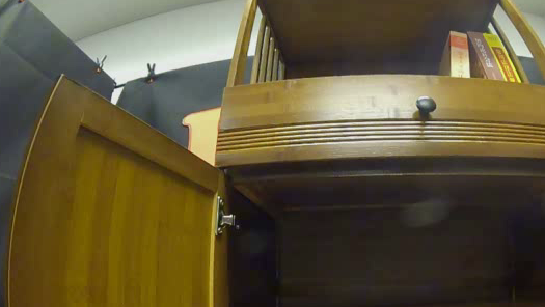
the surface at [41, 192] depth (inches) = 7.3
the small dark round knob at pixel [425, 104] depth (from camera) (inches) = 16.1
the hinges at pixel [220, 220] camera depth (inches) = 16.3
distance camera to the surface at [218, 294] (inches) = 14.8
